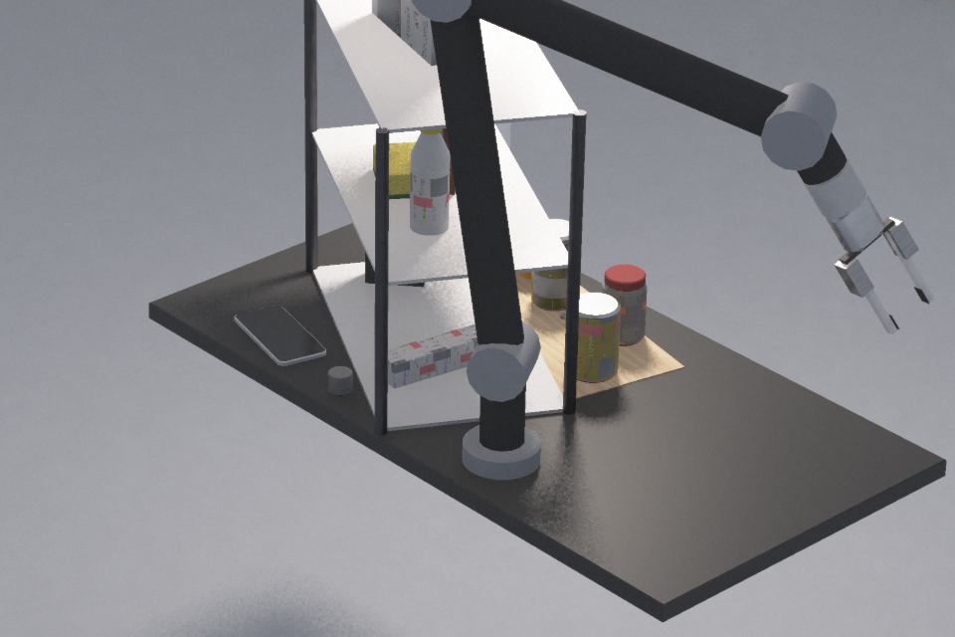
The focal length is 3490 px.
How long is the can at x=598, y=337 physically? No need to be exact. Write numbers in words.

thirteen centimetres

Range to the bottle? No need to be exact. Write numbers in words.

four hundred seventy-eight centimetres

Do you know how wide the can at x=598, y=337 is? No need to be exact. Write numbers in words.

six centimetres

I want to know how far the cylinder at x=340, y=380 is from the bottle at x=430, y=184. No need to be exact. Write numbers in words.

thirty-two centimetres

